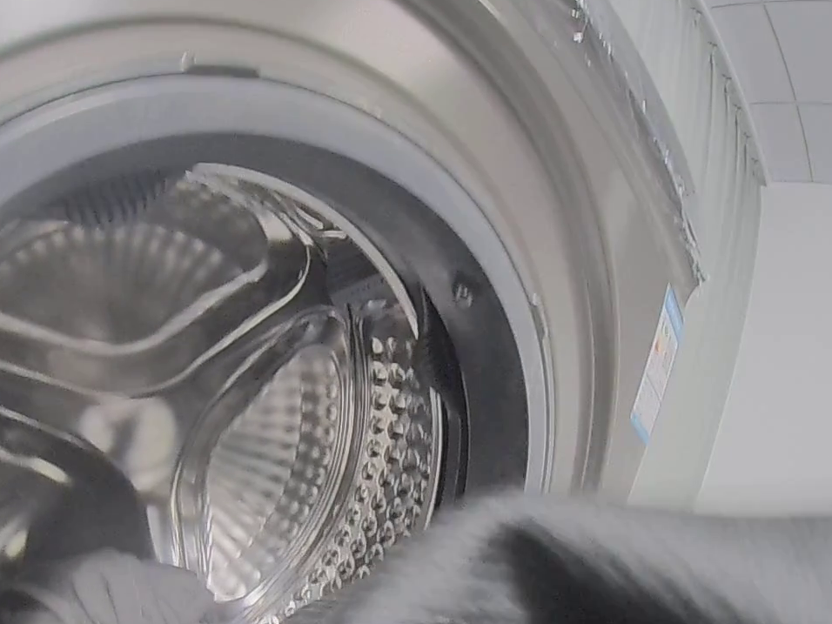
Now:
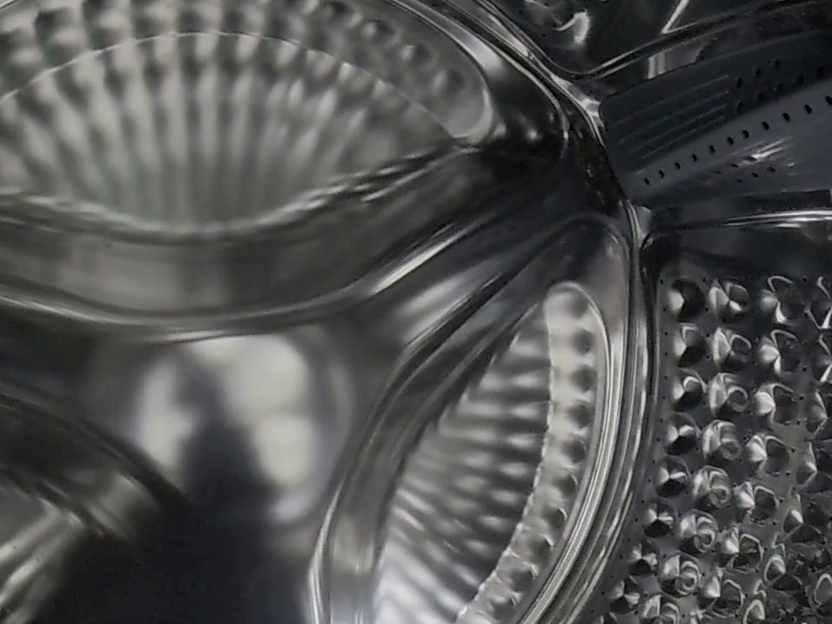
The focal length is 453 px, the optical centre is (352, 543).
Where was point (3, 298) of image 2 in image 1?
[25, 377]
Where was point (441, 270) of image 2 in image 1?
[227, 355]
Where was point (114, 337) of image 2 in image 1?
[80, 397]
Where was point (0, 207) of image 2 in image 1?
[19, 331]
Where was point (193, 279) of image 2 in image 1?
[114, 372]
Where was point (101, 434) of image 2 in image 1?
[74, 440]
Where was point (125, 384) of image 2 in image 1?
[86, 418]
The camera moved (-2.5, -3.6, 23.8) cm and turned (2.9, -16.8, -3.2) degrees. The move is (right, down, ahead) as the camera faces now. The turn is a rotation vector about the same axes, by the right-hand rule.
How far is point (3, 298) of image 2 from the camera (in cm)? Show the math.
Same point in image 1: (25, 377)
Lens distortion: too large to triangulate
Estimated depth ~ 12.6 cm
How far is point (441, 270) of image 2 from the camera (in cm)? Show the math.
Same point in image 1: (227, 355)
Lens distortion: too large to triangulate
Estimated depth ~ 17.8 cm
